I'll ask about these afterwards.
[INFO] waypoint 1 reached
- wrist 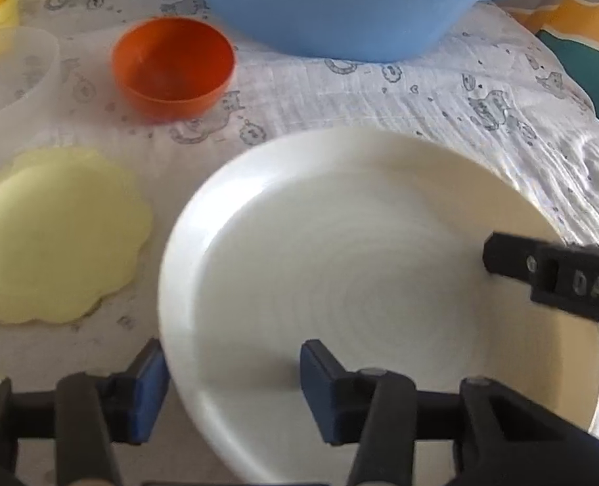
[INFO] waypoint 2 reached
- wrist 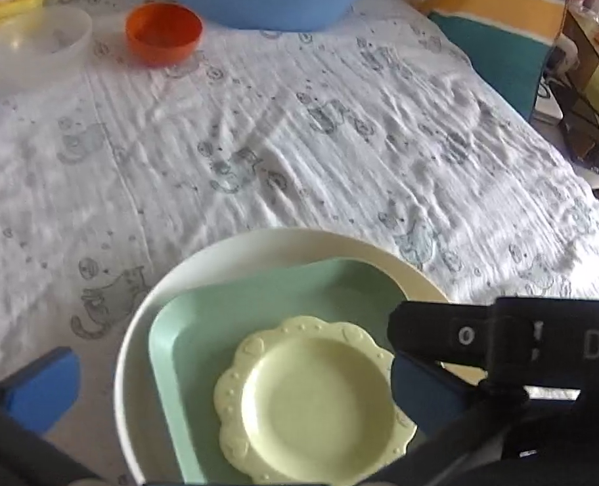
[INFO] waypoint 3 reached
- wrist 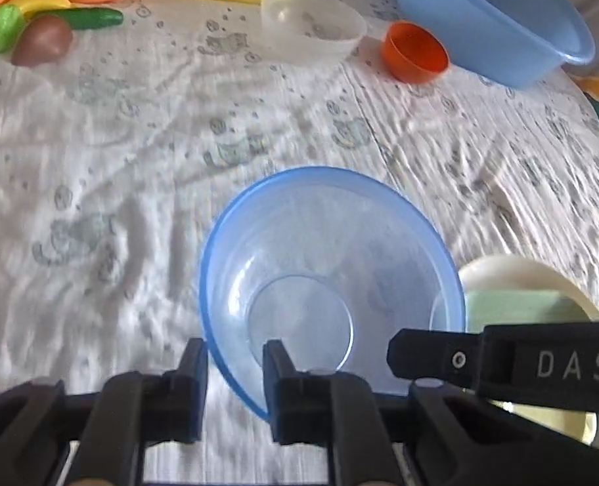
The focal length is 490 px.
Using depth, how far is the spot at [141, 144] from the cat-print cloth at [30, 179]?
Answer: 2.9 inches
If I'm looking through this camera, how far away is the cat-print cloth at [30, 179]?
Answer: 9.8 inches
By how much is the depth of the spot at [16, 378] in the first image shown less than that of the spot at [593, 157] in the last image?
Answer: 13.0 inches
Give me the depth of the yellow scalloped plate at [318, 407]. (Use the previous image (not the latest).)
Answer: 8.9 inches
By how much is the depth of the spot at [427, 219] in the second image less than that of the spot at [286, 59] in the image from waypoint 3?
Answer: 2.2 inches
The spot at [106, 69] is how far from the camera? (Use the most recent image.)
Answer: 12.6 inches
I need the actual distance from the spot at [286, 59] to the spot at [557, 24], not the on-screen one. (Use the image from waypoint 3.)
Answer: 15.3 inches
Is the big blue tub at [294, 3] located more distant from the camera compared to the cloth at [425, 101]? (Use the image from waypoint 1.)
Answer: no
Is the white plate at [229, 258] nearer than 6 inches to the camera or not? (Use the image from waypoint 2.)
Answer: no
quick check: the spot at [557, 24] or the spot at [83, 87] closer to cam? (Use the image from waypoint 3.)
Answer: the spot at [83, 87]
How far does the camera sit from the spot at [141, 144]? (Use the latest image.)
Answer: 11.4 inches
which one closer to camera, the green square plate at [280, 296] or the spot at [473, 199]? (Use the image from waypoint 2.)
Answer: the green square plate at [280, 296]
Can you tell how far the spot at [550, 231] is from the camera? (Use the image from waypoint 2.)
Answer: 14.2 inches
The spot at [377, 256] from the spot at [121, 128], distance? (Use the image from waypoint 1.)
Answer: 6.0 inches
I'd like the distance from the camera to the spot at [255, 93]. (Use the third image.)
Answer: 13.8 inches
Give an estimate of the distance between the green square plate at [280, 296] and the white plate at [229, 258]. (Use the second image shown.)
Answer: 1.3 inches
